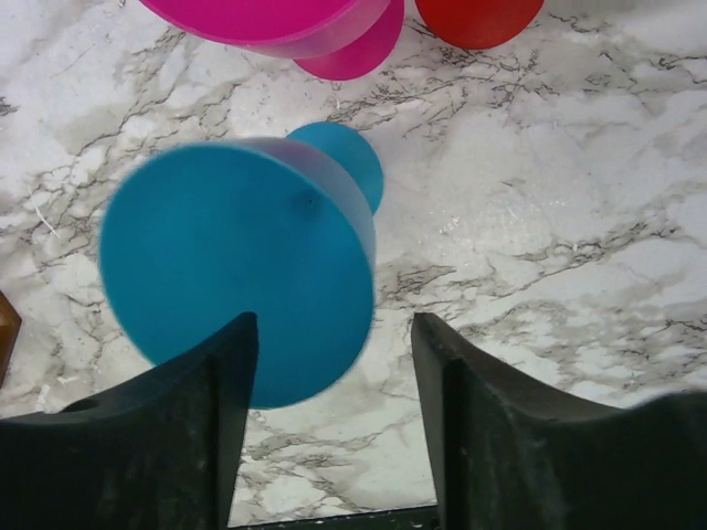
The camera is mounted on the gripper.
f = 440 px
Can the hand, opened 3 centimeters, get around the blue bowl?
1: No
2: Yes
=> 1
